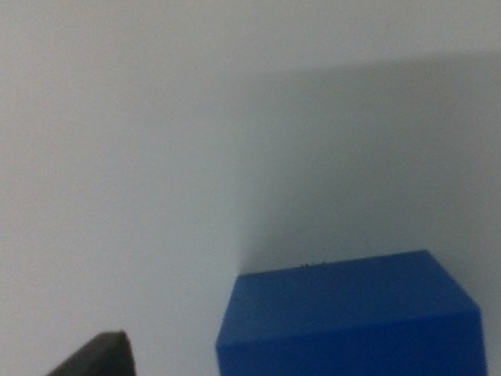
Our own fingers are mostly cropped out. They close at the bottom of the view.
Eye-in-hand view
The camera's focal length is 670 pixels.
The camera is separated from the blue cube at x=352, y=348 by 5 inches.
